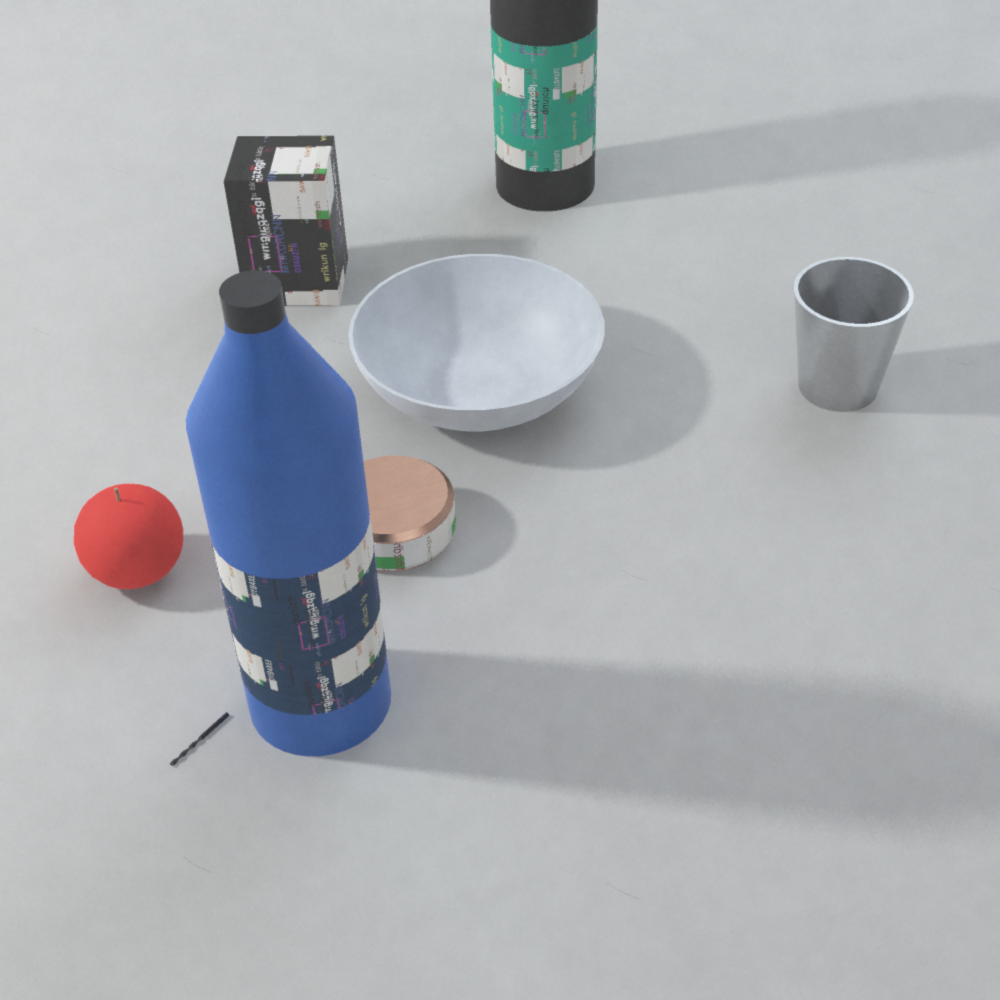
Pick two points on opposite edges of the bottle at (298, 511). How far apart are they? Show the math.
Real size ≈ 8.6 cm
Opposite edges: (207, 523), (368, 503)
Size in pixels = sqrt((368 - 207)^2 + (523 - 503)^2) = 162 px
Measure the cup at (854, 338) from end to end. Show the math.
Real size ≈ 11.2 cm
Opposite edges: (854, 257), (854, 410)
Size in pixels = 410 - 257 = 153 px
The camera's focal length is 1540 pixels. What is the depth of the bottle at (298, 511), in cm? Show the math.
Distance from the camera = focal length * real size / size in pixels = 1540 * 8.6 / 162 = 81.8 cm
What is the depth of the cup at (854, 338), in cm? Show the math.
Distance from the camera = focal length * real size / size in pixels = 1540 * 11.2 / 153 = 112.7 cm
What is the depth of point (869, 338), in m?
1.075
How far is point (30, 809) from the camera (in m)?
0.899
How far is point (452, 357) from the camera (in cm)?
118.8
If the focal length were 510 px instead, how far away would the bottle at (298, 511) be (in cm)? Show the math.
Distance from the camera = focal length * real size / size in pixels = 510 * 8.6 / 162 = 27.1 cm
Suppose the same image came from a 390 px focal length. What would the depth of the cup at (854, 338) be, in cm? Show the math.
Distance from the camera = focal length * real size / size in pixels = 390 * 11.2 / 153 = 28.5 cm
